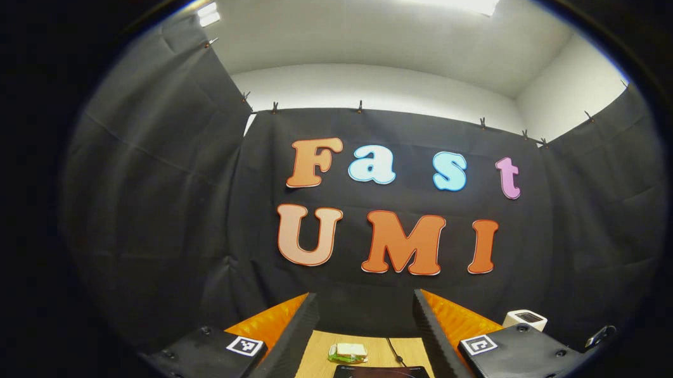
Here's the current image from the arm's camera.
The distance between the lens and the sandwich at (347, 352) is 478 mm.
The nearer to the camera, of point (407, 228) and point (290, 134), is point (407, 228).
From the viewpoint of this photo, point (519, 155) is 861 mm away.
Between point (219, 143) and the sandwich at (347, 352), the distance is 1184 mm.
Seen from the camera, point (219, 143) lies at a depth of 903 mm.
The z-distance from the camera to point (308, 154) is 1079 mm.
